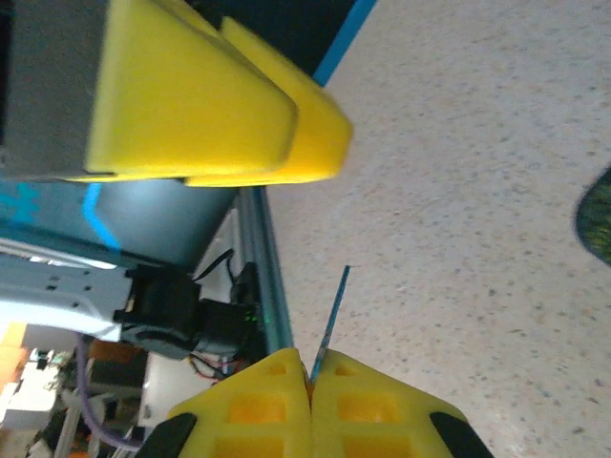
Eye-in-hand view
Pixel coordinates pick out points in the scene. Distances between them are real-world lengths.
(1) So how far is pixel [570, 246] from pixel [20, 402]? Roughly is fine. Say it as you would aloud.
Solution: four hundred fifty-nine centimetres
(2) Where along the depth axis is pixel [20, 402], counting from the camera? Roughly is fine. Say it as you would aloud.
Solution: three hundred forty-six centimetres
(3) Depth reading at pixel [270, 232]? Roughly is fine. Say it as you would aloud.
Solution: fifty-two centimetres
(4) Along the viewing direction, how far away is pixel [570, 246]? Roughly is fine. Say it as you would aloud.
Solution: eighteen centimetres
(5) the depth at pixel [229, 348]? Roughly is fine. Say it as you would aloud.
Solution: forty-three centimetres
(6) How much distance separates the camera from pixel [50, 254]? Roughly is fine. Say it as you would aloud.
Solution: sixty-seven centimetres
